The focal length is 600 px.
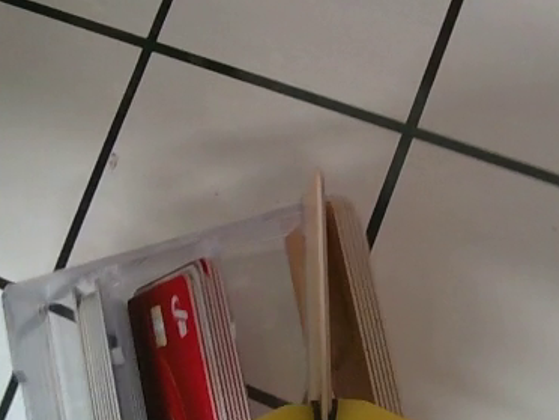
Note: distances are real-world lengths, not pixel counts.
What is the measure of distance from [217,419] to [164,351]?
0.022 meters

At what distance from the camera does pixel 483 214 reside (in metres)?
0.190

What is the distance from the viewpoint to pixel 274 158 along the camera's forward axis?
206mm

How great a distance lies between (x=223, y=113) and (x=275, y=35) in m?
0.033

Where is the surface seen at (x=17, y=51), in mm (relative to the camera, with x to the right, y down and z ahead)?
(-99, -60, 231)

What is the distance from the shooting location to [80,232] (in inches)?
8.50

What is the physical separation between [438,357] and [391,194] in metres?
0.055

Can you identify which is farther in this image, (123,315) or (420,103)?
(420,103)

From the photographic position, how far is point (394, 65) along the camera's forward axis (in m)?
0.202

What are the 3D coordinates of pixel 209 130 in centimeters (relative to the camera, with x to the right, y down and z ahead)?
(-2.4, -2.8, 21.1)

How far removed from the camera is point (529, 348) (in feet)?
0.596

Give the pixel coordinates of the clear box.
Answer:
(44, 334)

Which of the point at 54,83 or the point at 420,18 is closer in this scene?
the point at 420,18

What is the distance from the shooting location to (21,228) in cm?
22.1

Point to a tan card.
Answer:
(316, 289)

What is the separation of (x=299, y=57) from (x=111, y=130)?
73 millimetres

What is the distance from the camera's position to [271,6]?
0.699 ft

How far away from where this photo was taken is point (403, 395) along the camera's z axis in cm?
18.7
